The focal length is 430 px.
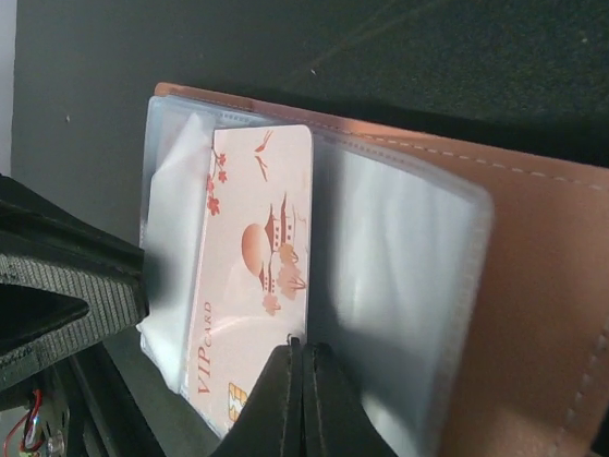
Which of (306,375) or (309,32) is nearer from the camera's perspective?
(306,375)

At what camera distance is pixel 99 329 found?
12.8 cm

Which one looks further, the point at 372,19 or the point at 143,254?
the point at 143,254

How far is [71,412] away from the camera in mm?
260

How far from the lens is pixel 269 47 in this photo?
121 mm

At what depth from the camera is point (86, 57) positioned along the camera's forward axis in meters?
0.252

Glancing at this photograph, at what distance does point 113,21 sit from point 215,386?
7.66 inches

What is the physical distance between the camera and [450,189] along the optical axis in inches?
2.98

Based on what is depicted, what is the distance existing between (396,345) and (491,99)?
0.161 ft

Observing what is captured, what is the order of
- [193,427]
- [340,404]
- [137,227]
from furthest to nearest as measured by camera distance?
[137,227]
[193,427]
[340,404]

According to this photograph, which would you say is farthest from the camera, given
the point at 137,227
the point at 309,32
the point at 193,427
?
the point at 137,227

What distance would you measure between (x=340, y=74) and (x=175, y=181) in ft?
0.214

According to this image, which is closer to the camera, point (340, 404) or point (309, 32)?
point (340, 404)

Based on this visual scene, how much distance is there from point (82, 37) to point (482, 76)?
0.267 meters

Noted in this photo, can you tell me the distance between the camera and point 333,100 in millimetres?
103

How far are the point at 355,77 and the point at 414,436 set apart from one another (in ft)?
0.253

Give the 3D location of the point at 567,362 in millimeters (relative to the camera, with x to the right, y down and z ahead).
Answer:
(41, 21, 67)

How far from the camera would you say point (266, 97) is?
0.123 metres

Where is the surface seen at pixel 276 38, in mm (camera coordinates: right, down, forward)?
(-8, -53, 118)

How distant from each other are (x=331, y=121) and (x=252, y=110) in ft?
0.108

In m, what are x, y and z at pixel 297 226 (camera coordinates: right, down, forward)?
(-0.002, -0.001, 0.097)

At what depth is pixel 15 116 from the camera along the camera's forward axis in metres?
0.453

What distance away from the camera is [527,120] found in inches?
2.80
